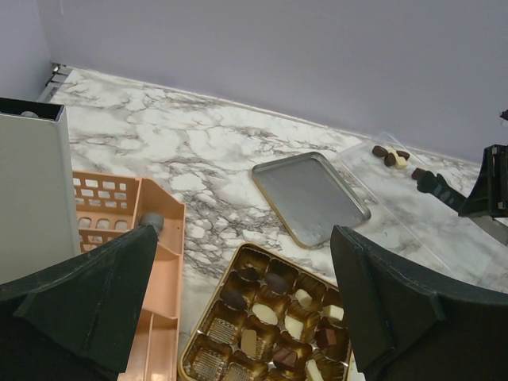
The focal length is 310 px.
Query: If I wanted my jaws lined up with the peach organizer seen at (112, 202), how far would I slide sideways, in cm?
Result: 19.4 cm left
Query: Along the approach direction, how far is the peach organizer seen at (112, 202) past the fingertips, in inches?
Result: 7.3 in
